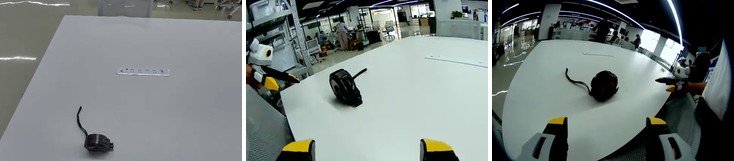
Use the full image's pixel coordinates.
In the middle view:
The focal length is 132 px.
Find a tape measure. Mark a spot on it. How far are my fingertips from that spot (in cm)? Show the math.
Where the fingertips would meet: at (372, 138), depth ≈ 12.5 cm
Tape measure: at (345, 86), depth ≈ 32.5 cm
Forward = object depth - fingertip depth = 32.5 - 12.5 = 20.0 cm
Right of the fingertips ≈ -6.0 cm
Down from the fingertips ≈ -4.3 cm
Total distance = sqrt(forward^2 + right^2 + down^2) = sqrt(20.0^2 + (-6.0)^2 + (-4.3)^2) = 21.3 cm
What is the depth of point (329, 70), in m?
0.68
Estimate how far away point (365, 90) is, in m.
0.40
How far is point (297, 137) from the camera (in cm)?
25.0
